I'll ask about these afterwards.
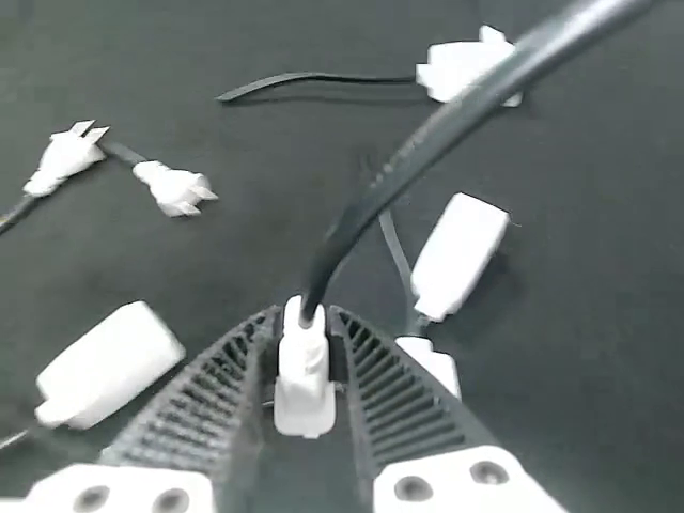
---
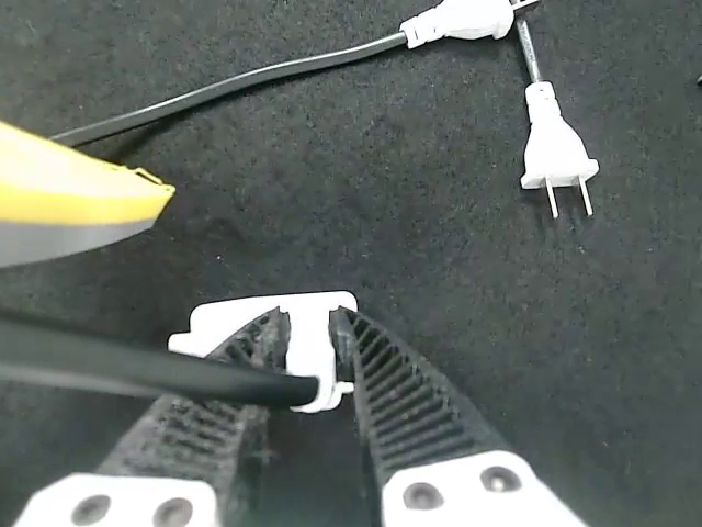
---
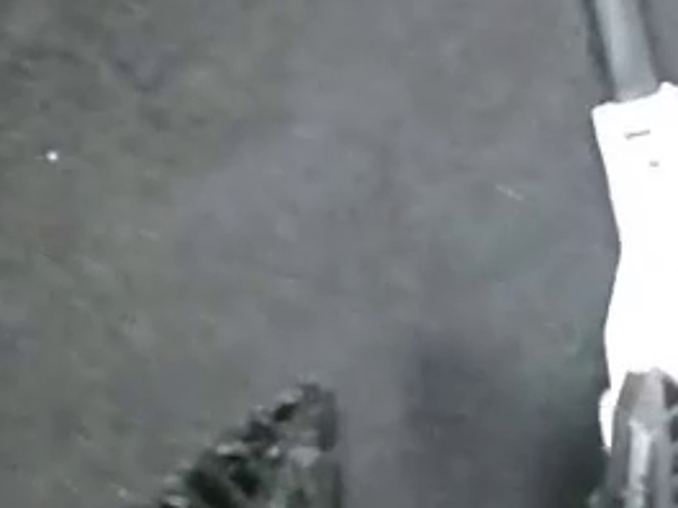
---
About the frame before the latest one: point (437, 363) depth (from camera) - 16.9 centimeters
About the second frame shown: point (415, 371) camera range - 10.5 centimeters
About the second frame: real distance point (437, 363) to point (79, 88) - 15.4 centimeters
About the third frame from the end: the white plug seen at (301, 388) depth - 11.7 centimeters
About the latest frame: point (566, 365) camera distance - 13.6 centimeters
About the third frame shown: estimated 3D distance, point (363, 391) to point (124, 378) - 2.8 centimeters
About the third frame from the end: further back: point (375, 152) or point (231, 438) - Point (375, 152)
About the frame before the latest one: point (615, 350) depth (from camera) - 17.6 centimeters
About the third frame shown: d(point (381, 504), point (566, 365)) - 2.9 centimeters
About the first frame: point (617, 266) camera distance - 22.8 centimeters
